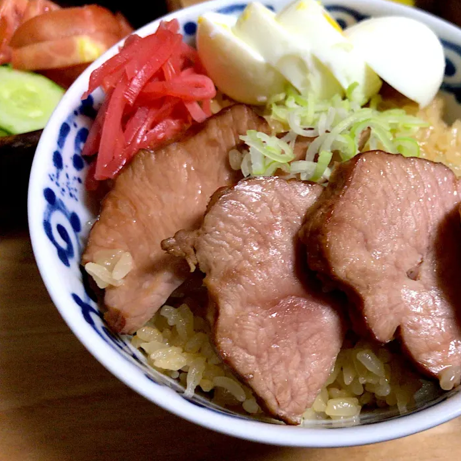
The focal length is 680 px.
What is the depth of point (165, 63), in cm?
20.9
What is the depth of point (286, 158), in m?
0.196
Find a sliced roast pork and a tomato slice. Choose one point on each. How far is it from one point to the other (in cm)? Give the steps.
Sliced roast pork: pixel (266, 292), depth ≈ 17.5 cm
Tomato slice: pixel (66, 24), depth ≈ 25.8 cm
Gap in the image plane ≈ 12.4 cm
Depth gap = 25.8 - 17.5 = 8.3 cm
Total distance = sqrt(gap in the image plane^2 + depth gap^2) = sqrt(12.4^2 + 8.3^2) = 14.9 cm
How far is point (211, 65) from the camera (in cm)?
21.5
